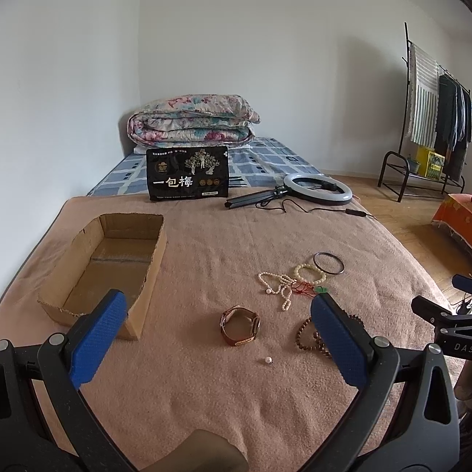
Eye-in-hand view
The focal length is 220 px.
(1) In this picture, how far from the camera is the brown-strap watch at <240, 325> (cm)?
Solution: 30.7
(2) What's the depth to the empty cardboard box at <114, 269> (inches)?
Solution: 15.6
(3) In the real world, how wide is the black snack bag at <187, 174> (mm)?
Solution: 151
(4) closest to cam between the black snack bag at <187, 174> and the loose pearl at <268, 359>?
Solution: loose pearl
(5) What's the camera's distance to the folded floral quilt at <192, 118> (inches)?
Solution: 44.8
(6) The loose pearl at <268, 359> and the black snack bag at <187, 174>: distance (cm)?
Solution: 52.0
